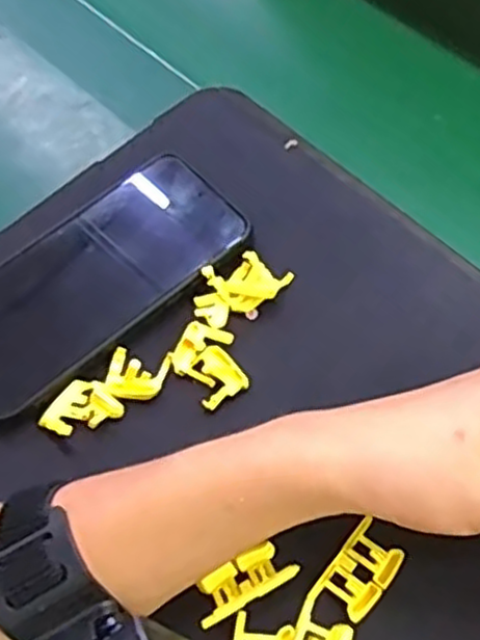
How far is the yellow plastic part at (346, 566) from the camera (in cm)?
32.9
